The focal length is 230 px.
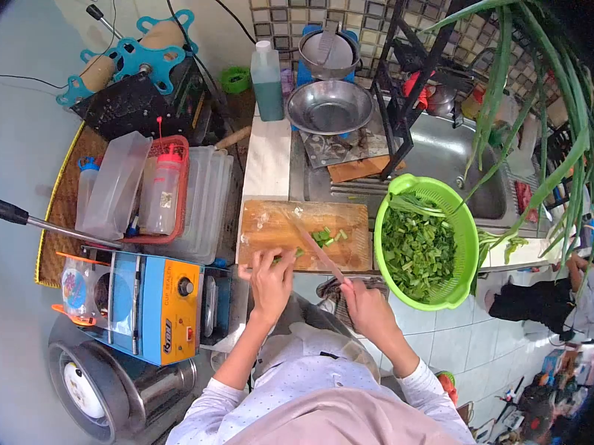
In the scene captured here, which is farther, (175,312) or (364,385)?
(175,312)

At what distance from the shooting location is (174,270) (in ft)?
1.205

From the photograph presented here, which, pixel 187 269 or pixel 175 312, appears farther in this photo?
pixel 187 269

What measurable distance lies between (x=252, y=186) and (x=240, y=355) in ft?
1.196

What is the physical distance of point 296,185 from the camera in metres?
0.527

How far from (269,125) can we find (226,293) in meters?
0.479

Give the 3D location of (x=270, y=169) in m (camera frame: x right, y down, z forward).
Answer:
(-0.063, -0.126, 0.535)

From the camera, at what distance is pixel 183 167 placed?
0.448 metres

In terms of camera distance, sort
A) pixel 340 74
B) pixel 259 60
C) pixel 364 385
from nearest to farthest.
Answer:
pixel 364 385, pixel 340 74, pixel 259 60

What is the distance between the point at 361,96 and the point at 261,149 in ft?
0.908

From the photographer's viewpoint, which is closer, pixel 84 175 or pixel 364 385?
pixel 364 385

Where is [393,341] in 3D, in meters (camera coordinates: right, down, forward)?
(0.151, 0.179, 0.291)

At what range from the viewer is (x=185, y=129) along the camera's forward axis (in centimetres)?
49.4

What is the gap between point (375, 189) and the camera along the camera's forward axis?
0.543 metres

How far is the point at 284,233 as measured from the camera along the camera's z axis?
17.03 inches

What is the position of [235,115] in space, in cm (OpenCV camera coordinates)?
(-19.5, -35.2, 66.7)

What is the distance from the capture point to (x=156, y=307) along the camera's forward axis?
32.0 cm

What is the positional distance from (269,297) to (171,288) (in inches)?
7.02

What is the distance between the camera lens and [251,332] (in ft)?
1.158

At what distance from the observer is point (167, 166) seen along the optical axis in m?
0.438

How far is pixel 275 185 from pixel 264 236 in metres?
0.147

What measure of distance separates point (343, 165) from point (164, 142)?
44.0 centimetres

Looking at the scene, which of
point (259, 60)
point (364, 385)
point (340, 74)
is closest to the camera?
point (364, 385)
